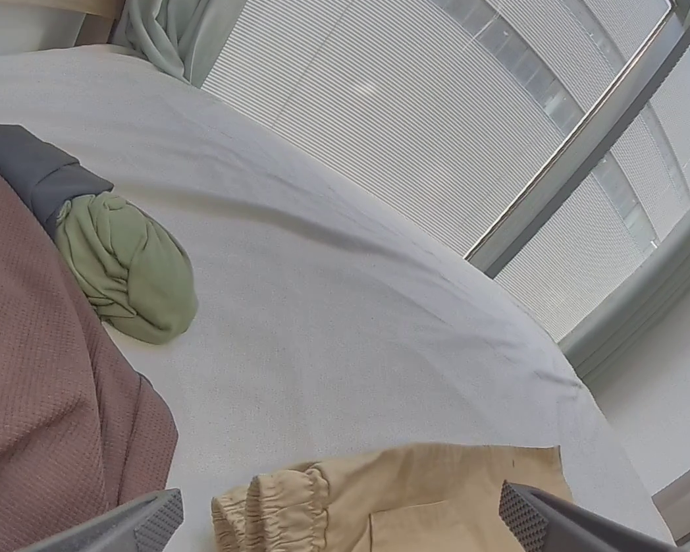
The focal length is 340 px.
camera-nearest of the surface at <191, 47> and the surface at <159, 499>: The surface at <159, 499>.
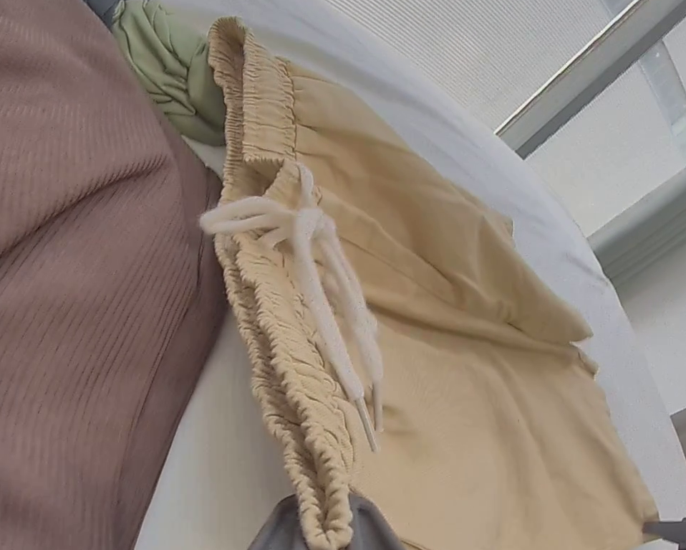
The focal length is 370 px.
camera-nearest of the surface at <610, 173> and the surface at <78, 231>: The surface at <78, 231>.
